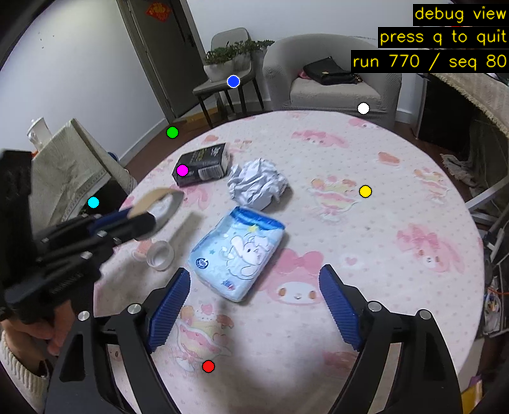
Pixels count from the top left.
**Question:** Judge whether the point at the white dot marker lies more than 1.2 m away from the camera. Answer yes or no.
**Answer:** No.

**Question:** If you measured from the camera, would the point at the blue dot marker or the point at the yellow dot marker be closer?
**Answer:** The point at the yellow dot marker.

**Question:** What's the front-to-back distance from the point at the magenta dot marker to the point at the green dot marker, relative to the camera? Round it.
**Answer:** 1.62 m.

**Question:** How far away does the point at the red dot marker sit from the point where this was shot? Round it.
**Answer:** 0.11 m.

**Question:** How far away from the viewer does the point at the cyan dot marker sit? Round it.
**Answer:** 0.97 m.

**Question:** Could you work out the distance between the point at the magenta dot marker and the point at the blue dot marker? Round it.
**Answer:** 1.12 m.

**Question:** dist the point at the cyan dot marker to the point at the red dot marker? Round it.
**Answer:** 1.35 m.

